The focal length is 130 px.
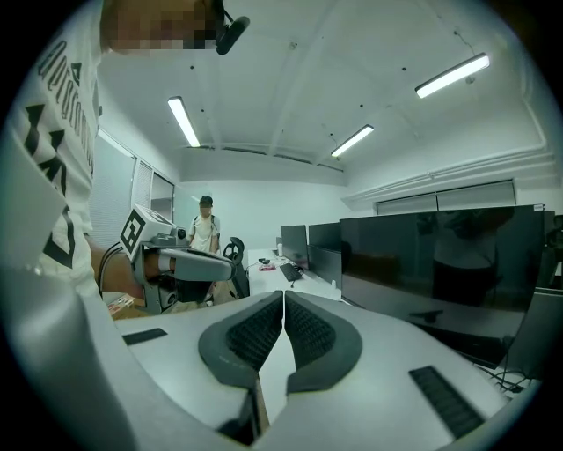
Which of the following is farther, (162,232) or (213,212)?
(213,212)

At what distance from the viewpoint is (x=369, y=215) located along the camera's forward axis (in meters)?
3.714

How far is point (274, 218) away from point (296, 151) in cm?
216.8

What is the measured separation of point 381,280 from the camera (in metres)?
0.360

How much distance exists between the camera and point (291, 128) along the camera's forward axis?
2732 mm

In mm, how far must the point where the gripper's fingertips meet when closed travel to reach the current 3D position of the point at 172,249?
158

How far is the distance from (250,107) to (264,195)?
6.675 ft

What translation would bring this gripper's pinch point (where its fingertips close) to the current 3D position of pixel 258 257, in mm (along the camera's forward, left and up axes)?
(1854, 380, -427)

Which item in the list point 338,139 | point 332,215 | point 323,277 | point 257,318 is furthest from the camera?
point 332,215

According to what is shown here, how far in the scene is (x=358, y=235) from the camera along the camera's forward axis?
0.451 metres

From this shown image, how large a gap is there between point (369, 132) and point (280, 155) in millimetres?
2512

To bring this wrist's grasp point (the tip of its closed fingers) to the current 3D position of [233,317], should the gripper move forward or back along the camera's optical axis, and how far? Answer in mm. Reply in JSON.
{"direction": "back", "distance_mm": 46}

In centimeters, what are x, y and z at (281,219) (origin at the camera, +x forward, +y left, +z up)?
(344.3, 6.8, 16.3)

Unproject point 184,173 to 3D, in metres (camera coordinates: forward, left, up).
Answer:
(2.854, 2.596, 1.383)

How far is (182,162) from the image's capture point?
9.363 feet

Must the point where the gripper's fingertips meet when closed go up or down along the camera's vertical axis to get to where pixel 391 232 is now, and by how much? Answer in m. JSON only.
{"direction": "up", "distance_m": 0.035}

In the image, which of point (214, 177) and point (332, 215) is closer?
point (214, 177)

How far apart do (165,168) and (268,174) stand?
251.8 cm

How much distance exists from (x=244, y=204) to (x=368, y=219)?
3.131 meters

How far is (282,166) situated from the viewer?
3.682 m

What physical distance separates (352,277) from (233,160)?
382.6 cm

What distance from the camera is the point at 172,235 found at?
0.189 meters

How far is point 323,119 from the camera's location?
2388 millimetres

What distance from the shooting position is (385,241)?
34.9cm

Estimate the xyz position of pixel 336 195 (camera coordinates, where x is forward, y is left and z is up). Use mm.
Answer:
(4088, -1717, 977)

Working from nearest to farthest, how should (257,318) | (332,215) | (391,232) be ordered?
1. (257,318)
2. (391,232)
3. (332,215)

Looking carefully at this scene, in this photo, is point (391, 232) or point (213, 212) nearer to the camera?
point (391, 232)
